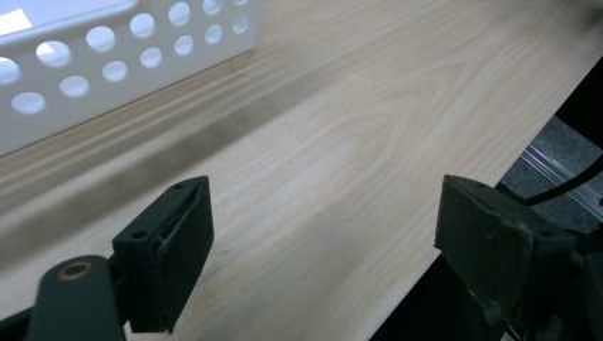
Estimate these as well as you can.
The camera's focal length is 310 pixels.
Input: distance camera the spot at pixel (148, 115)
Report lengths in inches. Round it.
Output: 5 in
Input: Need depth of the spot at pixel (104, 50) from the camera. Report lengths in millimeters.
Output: 109 mm
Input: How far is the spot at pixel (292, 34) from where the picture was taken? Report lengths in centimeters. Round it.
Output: 18 cm
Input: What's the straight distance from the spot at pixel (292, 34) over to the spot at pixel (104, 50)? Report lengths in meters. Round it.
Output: 0.11 m
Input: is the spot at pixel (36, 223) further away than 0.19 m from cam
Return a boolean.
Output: False
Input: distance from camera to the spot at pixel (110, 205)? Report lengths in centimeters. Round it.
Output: 12 cm
